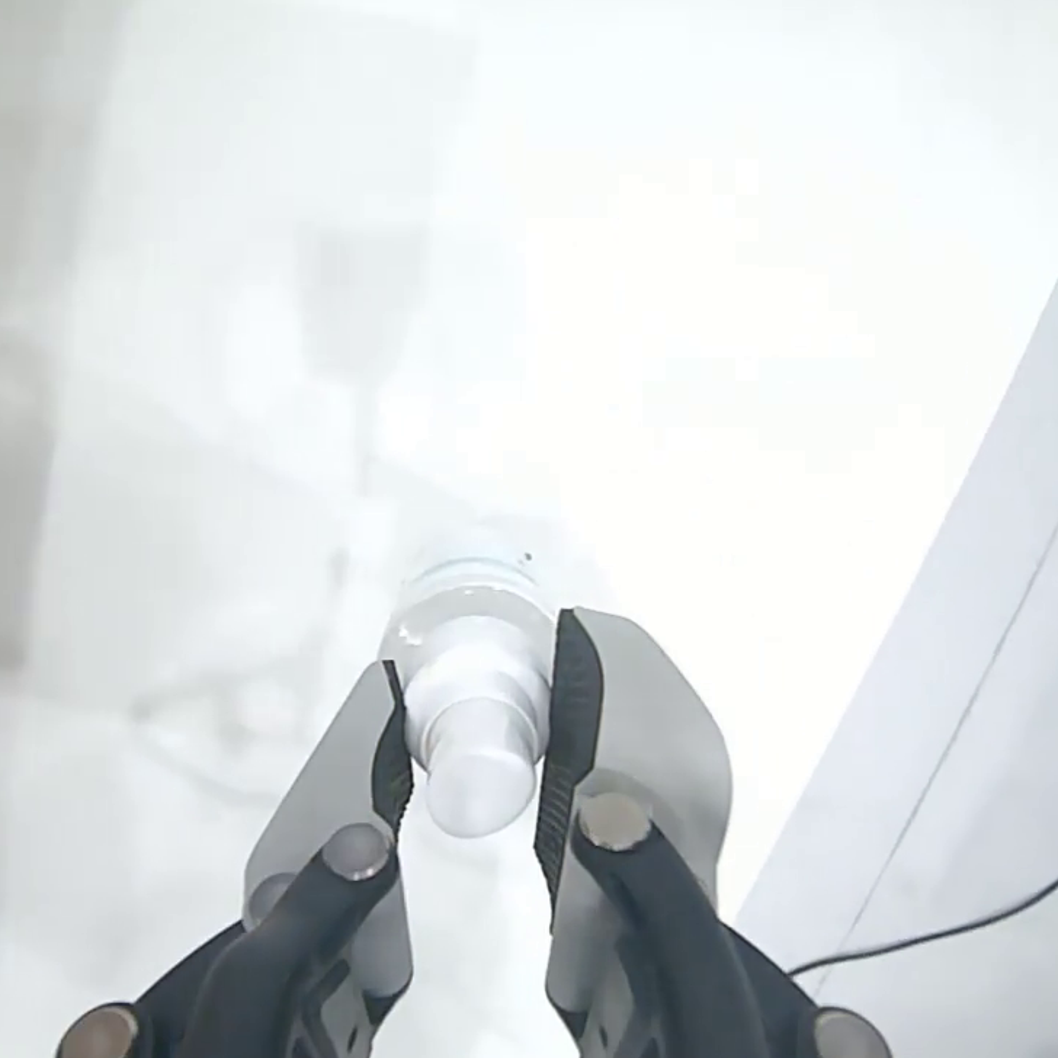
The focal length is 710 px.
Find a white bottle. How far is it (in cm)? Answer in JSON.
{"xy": [471, 628], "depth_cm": 11.7}
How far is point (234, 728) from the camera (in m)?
0.253
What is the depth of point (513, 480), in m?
0.230
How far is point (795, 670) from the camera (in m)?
0.246
